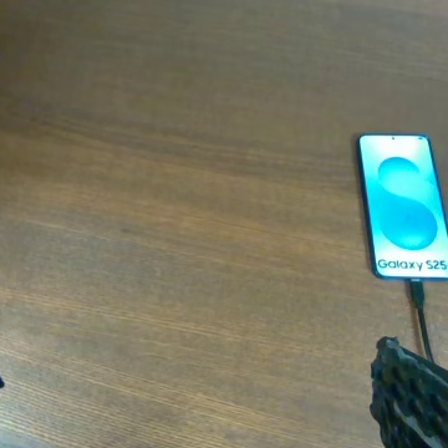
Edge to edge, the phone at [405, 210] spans 7.9 cm.
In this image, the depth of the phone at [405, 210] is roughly 40.0 cm.
